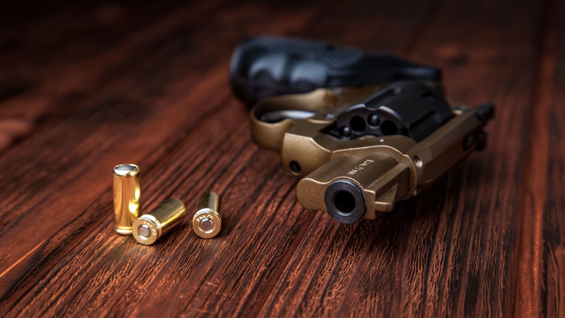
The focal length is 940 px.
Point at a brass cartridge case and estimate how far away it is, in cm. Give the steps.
Pixel: (126, 196)
Endpoints: (125, 234), (127, 163)
Apparent size = √((127 − 125)² + (234 − 163)²) = 71 px
Physical size ≈ 2.3 cm
Depth = focal length × physical size / apparent size = 940 × 2.3 / 71 = 30.5 cm
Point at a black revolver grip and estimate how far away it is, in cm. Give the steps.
Pixel: (313, 68)
Endpoints: (230, 68), (440, 70)
Apparent size = √((440 − 230)² + (70 − 68)²) = 210 px
Physical size ≈ 8.9 cm
Depth = focal length × physical size / apparent size = 940 × 8.9 / 210 = 39.8 cm
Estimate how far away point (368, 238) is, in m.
0.309
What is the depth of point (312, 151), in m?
0.322
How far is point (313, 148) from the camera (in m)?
0.321
